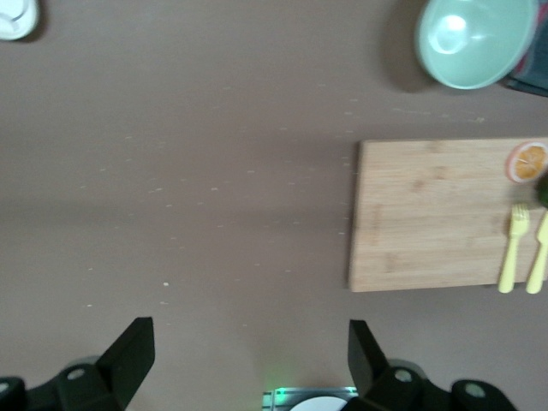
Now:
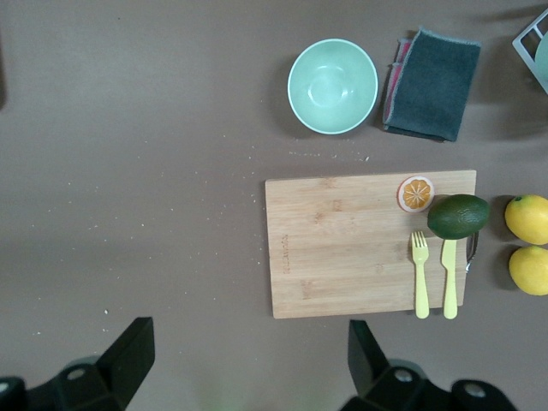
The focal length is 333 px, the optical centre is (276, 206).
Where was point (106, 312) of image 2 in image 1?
[166, 284]
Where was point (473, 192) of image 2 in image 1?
out of view
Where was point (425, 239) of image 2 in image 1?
[526, 212]
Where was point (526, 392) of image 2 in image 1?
out of view
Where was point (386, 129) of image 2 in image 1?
[511, 85]
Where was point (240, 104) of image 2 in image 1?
[345, 46]
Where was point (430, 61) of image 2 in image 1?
out of view
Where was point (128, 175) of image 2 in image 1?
[201, 130]
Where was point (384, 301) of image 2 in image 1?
[468, 275]
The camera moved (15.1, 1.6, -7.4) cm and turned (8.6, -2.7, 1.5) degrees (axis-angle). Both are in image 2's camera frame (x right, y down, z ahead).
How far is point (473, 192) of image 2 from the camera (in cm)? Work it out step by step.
Same point in image 1: out of view, so can't triangulate
Depth ≈ 51.7 cm
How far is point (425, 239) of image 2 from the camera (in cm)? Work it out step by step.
Same point in image 1: (526, 212)
Lens distortion: small
Corrected for the turn = (526, 212) rotated by (-8.6, 2.7, -1.5) degrees = (556, 257)
Shift in x = 556 - 425 = 131 px
Pixels from centre = 556 - 276 = 280 px
Depth = (focal length × move right - pixels from centre × move ahead) / shift = (333 × 15.1 - 280 × (-7.4)) / 131 = (5028.3 - (-2072)) / 131 = 7100.3 / 131 = 54.2 cm
